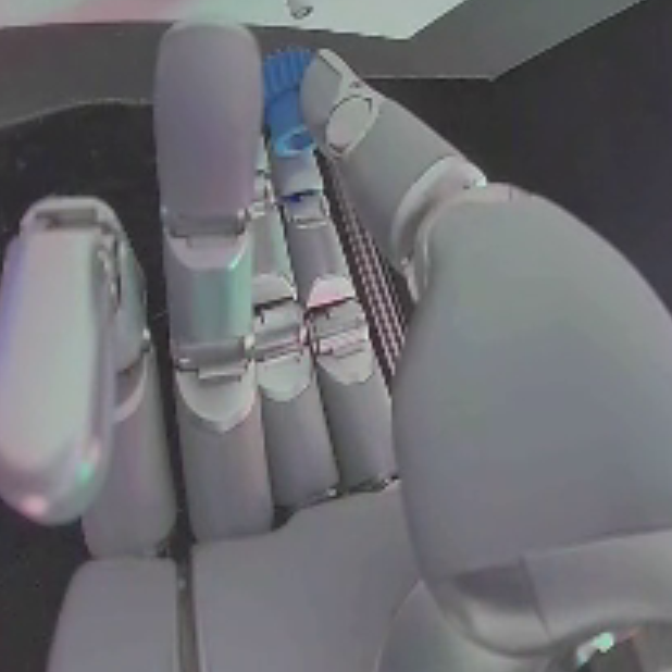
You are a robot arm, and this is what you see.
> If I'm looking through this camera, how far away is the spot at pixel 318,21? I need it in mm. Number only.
220
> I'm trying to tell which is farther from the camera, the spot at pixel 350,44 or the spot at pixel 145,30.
spot at pixel 350,44
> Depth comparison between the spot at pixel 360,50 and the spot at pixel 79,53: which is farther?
spot at pixel 360,50
